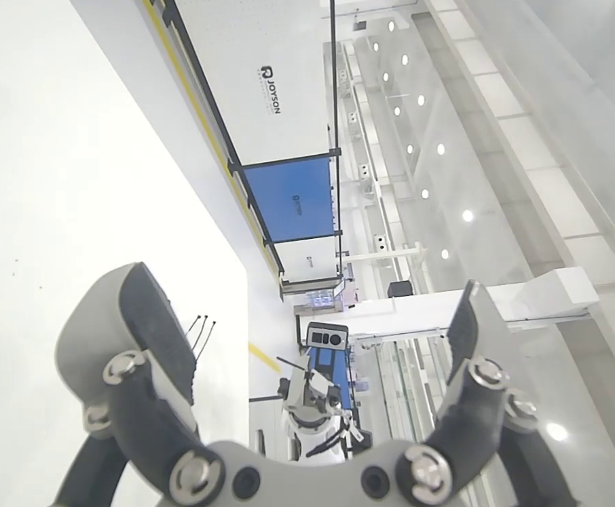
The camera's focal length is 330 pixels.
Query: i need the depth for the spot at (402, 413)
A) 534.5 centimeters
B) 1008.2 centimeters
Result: A)
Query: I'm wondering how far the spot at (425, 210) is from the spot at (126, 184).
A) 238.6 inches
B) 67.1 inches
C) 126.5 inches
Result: A)
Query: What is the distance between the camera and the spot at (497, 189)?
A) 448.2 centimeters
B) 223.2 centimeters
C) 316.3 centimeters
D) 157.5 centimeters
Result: A)
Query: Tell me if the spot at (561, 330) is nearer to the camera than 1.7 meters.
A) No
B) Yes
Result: A)
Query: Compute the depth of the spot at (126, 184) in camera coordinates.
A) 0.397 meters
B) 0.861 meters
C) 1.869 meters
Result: A)
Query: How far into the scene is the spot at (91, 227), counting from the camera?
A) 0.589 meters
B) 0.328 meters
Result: B)
